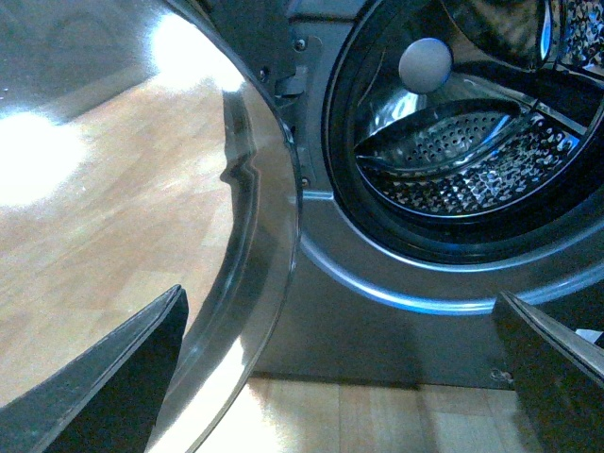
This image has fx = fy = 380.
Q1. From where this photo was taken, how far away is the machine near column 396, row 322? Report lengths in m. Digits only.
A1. 0.559

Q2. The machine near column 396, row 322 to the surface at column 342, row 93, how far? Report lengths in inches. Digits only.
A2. 13.5

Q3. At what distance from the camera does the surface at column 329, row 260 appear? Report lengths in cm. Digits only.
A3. 49.5

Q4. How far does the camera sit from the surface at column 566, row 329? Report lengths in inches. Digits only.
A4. 3.2

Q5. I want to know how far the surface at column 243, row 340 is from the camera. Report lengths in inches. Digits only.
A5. 11.0

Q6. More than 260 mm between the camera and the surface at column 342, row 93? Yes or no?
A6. yes

